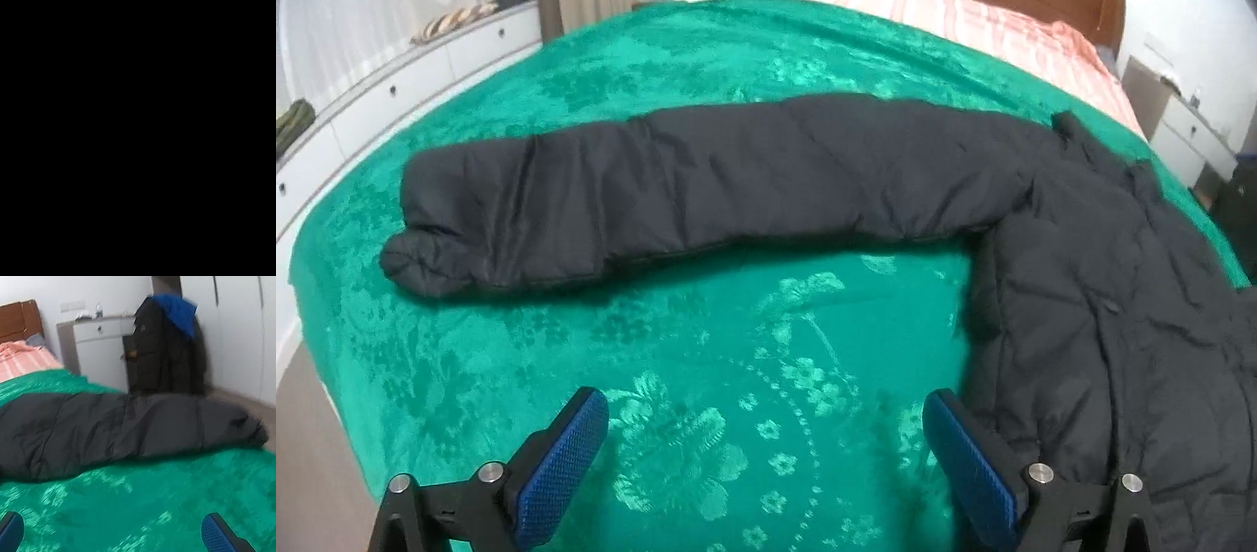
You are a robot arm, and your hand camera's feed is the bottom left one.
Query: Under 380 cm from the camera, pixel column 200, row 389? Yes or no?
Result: yes
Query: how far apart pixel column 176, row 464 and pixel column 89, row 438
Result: 101 mm
